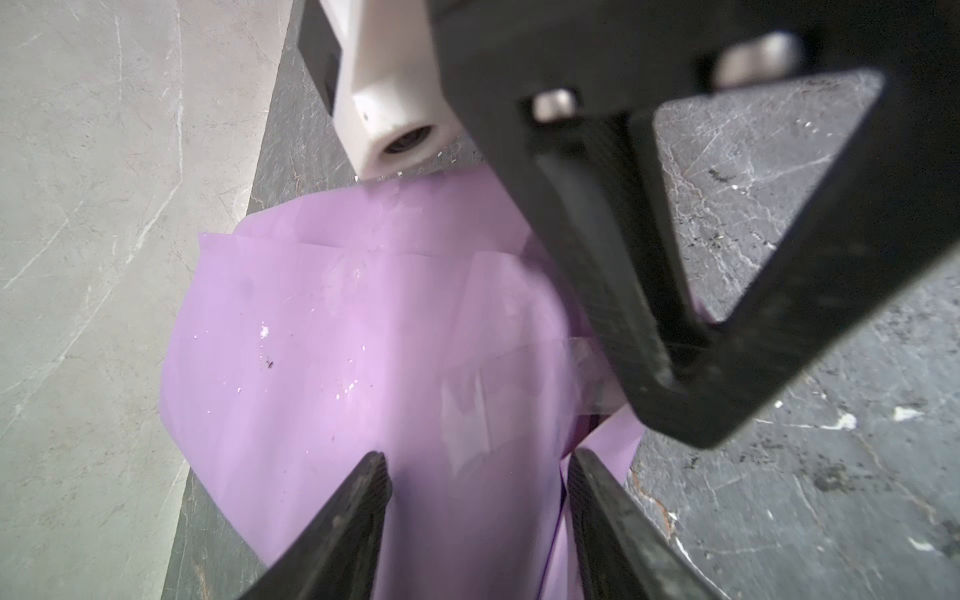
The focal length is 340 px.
**Question:** Give the distance from the end effector fingertips to the lilac paper near (378, 323).
**Answer:** Estimated at 53 mm.

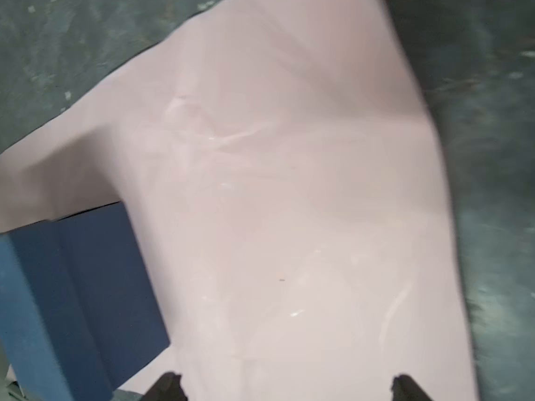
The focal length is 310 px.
**Question:** Give the distance from the end effector fingertips to the navy gift box near (61, 275).
**Answer:** Estimated at 195 mm.

